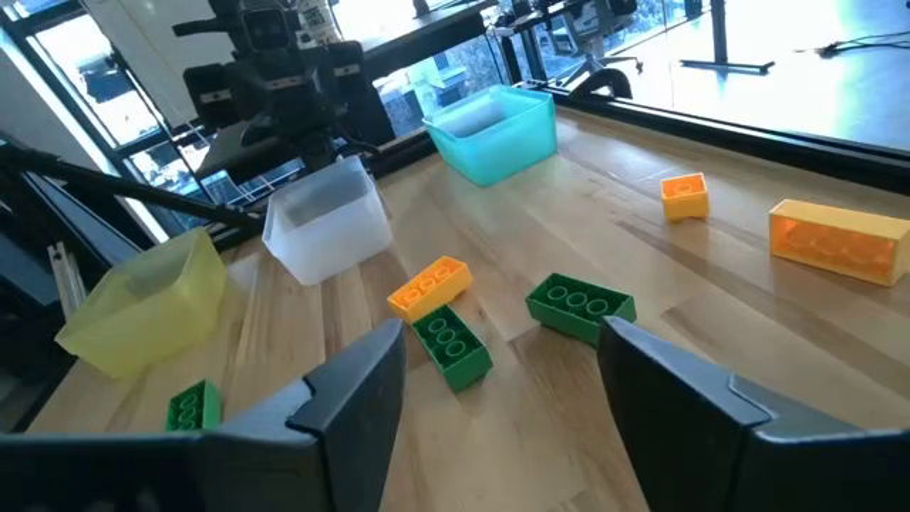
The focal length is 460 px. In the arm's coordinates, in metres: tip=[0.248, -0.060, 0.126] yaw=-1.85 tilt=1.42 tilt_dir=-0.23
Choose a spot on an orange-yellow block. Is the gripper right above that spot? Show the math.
Orange-yellow block: pixel (850, 242)
Going straight down, the gripper lands: below the image
Error right in the image: about 0.178 m
Error up in the image: about 0.140 m
Image right, in the arm's axes = (cos(yaw), sin(yaw)) = (cos(-1.85), sin(-1.85)) = (-0.276, -0.961)
Image up, in the arm's axes = (-sin(yaw), cos(yaw)) = (0.961, -0.276)
Move = error right * image right + error up * image up = 0.178 * (-0.276, -0.961) + 0.140 * (0.961, -0.276) = (0.085, -0.210) m
New position = tip + move = (0.248, -0.060) + (0.085, -0.210) = (0.333, -0.270) m
Length of the move = sqrt(0.085^2 + (-0.210)^2) = 0.227 m
Lined up (within 0.02 m)? 0.227 >= 0.02, so no
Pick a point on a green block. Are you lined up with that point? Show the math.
Green block: pixel (459, 354)
Going straight down, the gripper lands: below the image
Error right in the image: about -0.055 m
Error up in the image: about 0.140 m
Image right, in the arm's axes = (cos(yaw), sin(yaw)) = (cos(-1.85), sin(-1.85)) = (-0.276, -0.961)
Image up, in the arm's axes = (-sin(yaw), cos(yaw)) = (0.961, -0.276)
Move = error right * image right + error up * image up = -0.055 * (-0.276, -0.961) + 0.140 * (0.961, -0.276) = (0.150, 0.014) m
New position = tip + move = (0.248, -0.060) + (0.150, 0.014) = (0.398, -0.046) m
Length of the move = sqrt(0.150^2 + 0.014^2) = 0.151 m
Lined up (within 0.02 m)? 0.151 >= 0.02, so no
